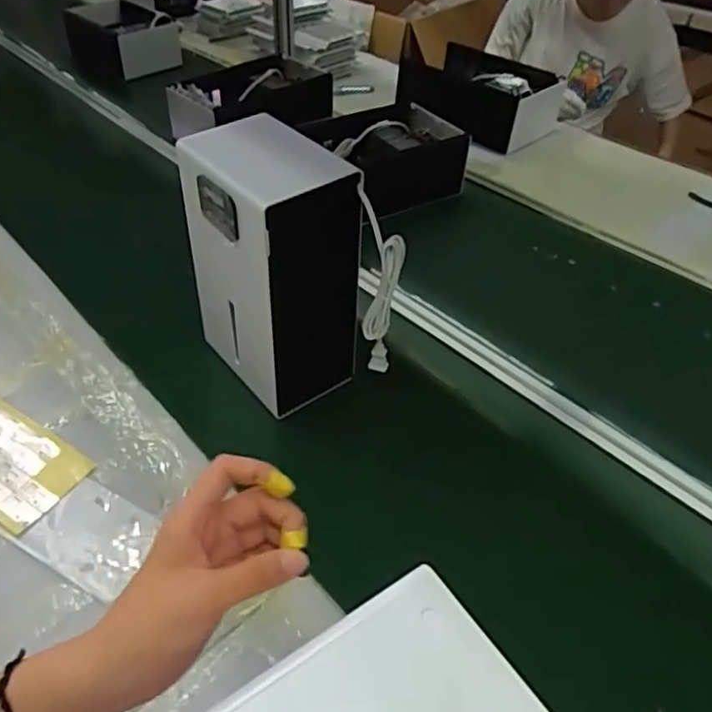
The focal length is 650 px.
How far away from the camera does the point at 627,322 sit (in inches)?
44.46

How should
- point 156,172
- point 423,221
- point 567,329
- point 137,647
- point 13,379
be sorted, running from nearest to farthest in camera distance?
point 137,647 < point 13,379 < point 567,329 < point 423,221 < point 156,172

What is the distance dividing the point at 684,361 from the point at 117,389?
0.902 meters

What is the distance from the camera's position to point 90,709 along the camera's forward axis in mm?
329

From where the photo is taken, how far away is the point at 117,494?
0.799 meters

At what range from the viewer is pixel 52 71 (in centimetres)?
195.4

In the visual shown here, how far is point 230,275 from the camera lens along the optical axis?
33.54 inches

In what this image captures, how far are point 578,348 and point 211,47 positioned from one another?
1.592 m

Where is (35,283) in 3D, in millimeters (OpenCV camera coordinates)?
(-571, -129, 1104)

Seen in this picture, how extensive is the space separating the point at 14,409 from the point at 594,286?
959 mm

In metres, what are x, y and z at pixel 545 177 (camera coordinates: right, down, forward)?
(0.412, -0.392, 1.424)

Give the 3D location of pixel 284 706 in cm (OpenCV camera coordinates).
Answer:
(-3.6, 16.9, 32.3)

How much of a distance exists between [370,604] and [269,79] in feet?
4.750

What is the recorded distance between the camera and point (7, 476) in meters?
0.808

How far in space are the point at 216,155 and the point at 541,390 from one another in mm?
572

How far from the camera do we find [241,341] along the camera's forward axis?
0.915m

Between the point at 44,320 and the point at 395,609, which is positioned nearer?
the point at 395,609

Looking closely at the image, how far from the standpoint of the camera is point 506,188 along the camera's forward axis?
139.5 centimetres

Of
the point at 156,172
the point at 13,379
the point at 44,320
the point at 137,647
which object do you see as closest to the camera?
the point at 137,647

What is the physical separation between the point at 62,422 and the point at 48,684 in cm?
59.3

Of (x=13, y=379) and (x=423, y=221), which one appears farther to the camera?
(x=423, y=221)

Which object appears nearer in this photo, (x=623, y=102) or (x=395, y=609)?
(x=395, y=609)

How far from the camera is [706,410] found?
1114mm
